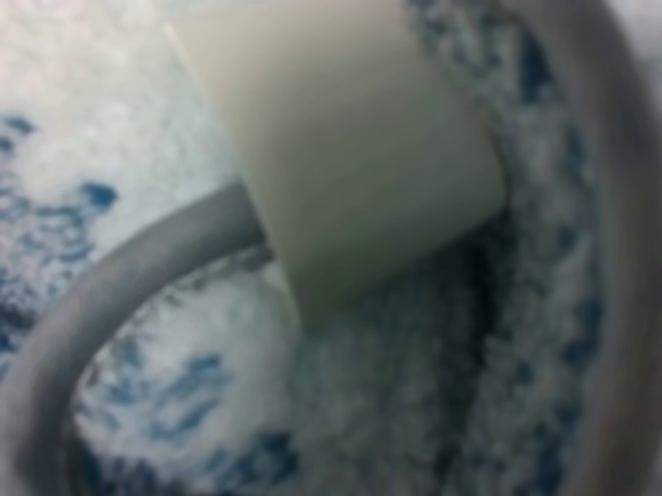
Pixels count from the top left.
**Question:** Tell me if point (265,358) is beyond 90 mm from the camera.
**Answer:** No.

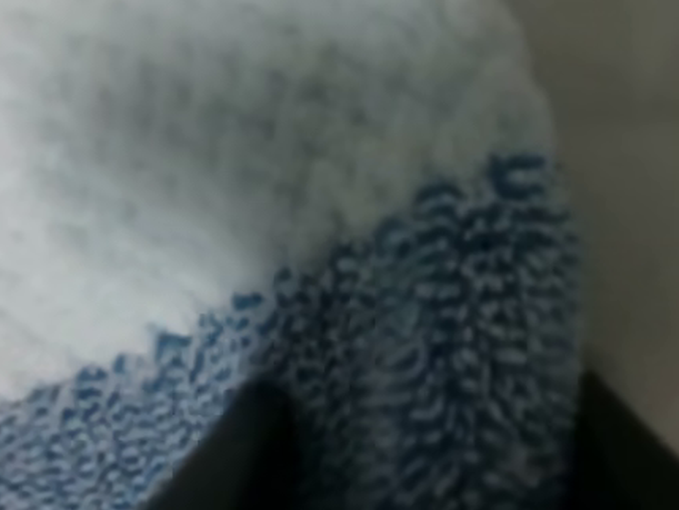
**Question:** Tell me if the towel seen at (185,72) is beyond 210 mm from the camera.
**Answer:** No.

